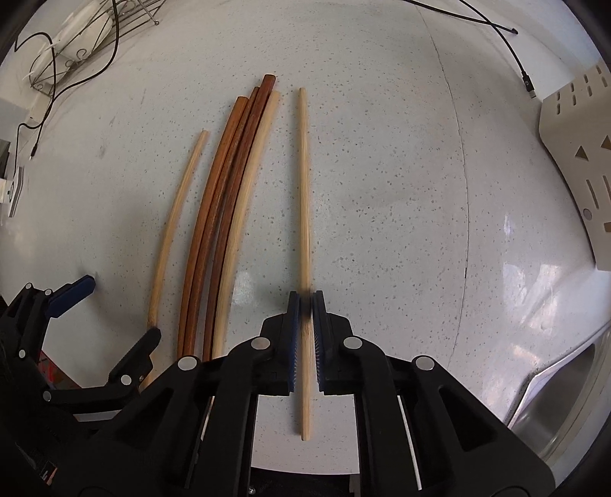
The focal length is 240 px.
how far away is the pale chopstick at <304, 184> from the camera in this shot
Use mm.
Around 131 millimeters.
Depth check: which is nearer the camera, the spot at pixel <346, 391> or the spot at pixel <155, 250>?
The spot at pixel <346, 391>.
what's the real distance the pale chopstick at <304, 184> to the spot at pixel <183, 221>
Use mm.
Around 81 millimeters.
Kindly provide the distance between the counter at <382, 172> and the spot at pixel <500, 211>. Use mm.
Around 95 millimeters.
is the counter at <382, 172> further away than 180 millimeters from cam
No.
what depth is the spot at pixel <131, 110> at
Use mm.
Around 144 millimeters.
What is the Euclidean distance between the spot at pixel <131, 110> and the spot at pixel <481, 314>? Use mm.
Around 325 millimeters.
